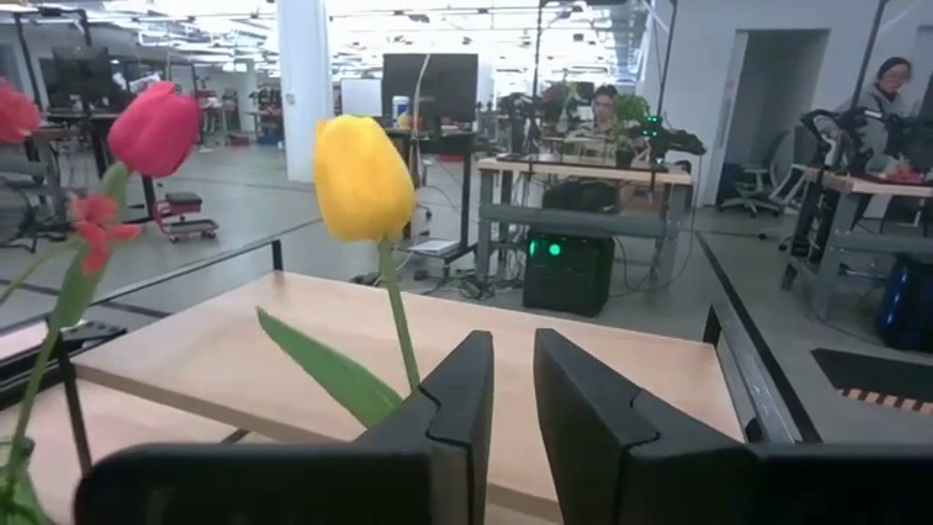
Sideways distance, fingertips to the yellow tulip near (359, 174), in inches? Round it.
2 left
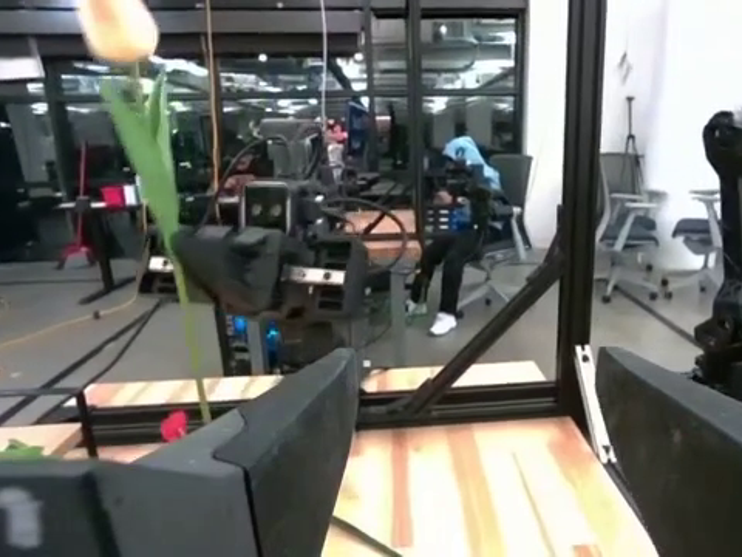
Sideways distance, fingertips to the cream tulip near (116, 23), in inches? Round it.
7 left
